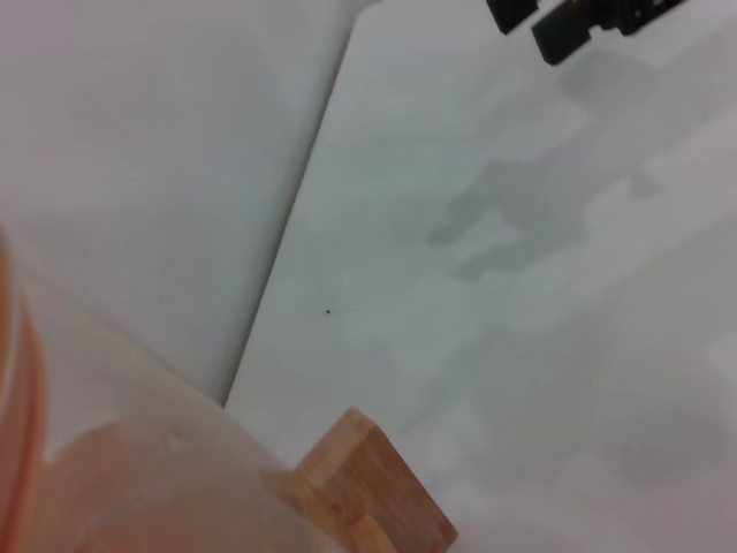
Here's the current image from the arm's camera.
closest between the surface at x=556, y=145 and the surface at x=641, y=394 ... The surface at x=641, y=394.
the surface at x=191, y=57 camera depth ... 0.448 m.
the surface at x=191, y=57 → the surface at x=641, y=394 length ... 0.332 m.
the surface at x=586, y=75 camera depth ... 0.498 m.
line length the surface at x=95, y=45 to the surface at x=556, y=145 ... 0.290 m.
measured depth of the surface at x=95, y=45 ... 0.378 m.
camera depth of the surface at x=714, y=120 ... 0.438 m.
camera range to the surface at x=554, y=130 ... 0.479 m.
